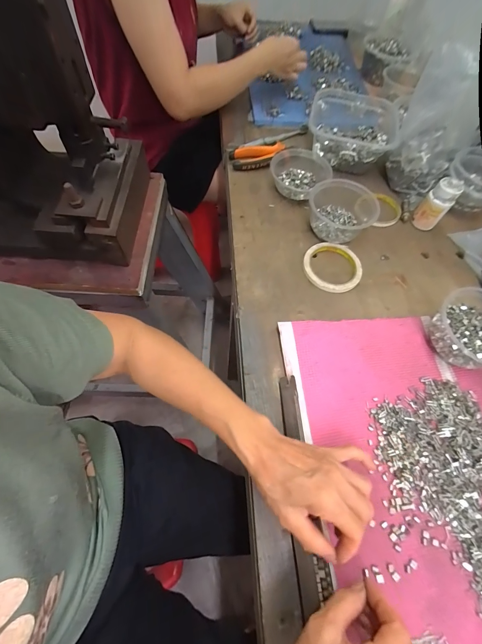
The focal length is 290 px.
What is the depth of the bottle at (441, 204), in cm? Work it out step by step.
Edges: (458, 179), (415, 228)
Physical size ≈ 11.7 cm
Apparent size = √((458 - 415)² + (228 - 179)²) = 65 px
Distance = focal length × physical size / apparent size = 290 × 11.7 / 65 = 52.2 cm
